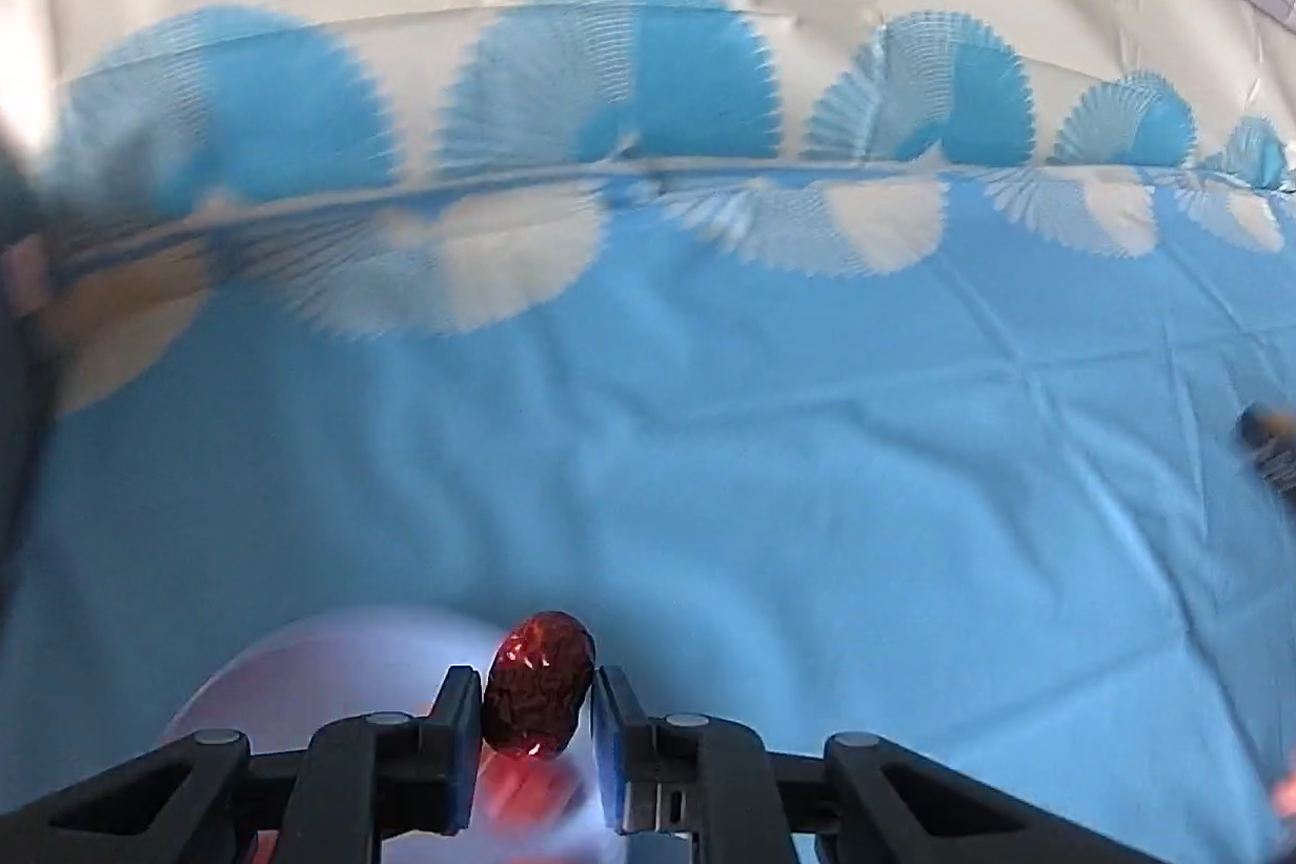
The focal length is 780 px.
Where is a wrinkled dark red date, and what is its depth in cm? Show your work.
Location: (547, 659)
Edges: (515, 754), (560, 612)
Size in pixels = √((560 − 515)² + (754 − 612)²) = 149 px
Real size ≈ 2.9 cm
Depth = focal length × real size ÷ size in pixels = 780 × 2.9 ÷ 149 = 15.2 cm
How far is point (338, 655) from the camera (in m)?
0.331
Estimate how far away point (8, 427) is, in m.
0.422
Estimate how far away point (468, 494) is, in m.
0.412
